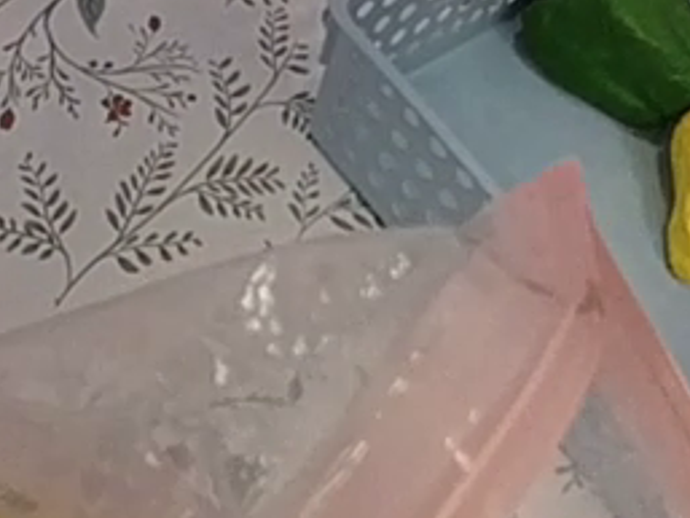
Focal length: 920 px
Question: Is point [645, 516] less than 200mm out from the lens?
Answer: no

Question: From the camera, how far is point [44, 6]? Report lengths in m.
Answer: Close to 0.391m.

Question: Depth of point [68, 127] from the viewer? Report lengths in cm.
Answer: It's 36.8cm away.

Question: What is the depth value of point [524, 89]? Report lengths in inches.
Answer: 17.3in, roughly.

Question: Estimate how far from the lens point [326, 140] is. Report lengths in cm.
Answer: Close to 38.4cm.

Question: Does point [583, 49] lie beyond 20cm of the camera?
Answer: yes

